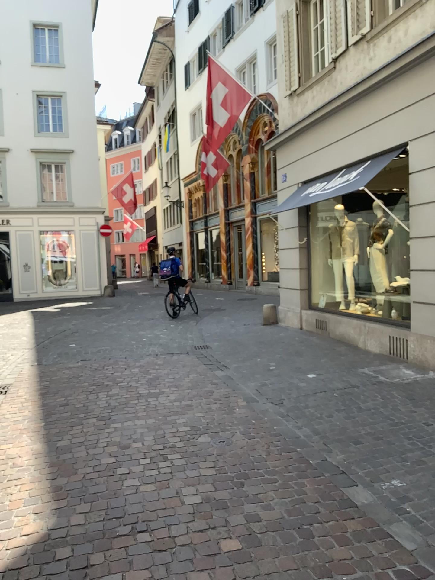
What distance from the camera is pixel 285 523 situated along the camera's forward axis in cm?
280

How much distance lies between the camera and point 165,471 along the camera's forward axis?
347 centimetres

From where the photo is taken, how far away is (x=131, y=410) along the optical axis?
16.1 ft

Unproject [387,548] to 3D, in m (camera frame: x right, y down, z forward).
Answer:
(0.90, 1.38, 2.57)

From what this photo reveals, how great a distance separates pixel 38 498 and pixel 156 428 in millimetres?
1353

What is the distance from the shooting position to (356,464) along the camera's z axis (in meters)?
3.56

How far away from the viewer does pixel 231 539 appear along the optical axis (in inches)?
104

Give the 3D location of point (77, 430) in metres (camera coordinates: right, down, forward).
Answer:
(-1.28, 1.28, 4.38)

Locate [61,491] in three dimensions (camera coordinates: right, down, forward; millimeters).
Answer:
(-1046, 1353, 3225)

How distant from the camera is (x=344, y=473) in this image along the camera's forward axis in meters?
3.43

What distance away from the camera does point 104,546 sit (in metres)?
2.61

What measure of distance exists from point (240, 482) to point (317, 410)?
1.66 meters

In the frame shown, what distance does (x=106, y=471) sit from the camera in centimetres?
350

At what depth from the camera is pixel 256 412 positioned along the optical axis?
4.76 metres

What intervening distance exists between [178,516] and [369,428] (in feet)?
6.77
